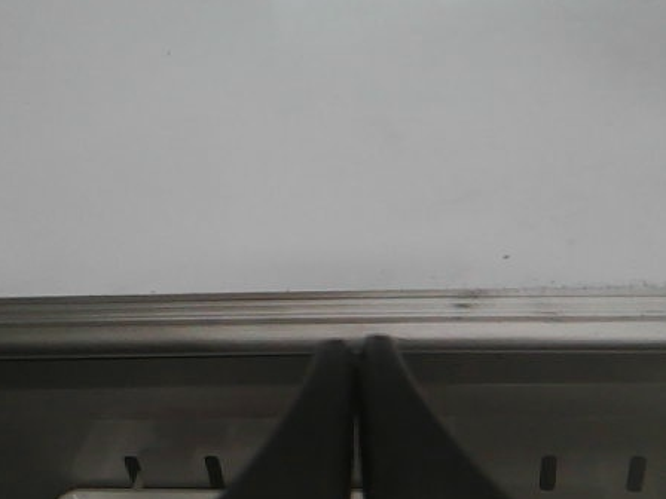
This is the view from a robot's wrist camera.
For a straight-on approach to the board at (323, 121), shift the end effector 0.4 inches left and 0.1 inches up.
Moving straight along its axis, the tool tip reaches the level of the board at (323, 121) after 6.4 inches.
